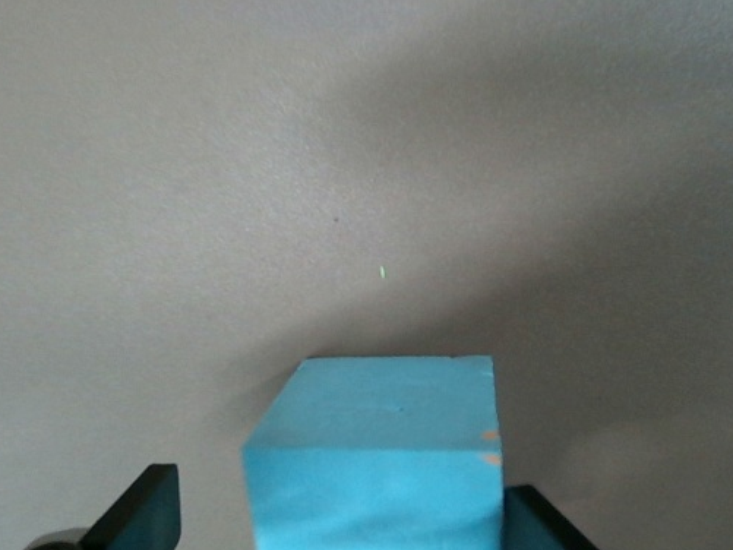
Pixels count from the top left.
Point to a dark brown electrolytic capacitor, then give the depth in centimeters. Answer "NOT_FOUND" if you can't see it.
NOT_FOUND
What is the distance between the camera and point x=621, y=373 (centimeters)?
17.5 centimeters
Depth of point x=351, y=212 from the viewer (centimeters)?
17.7 centimeters
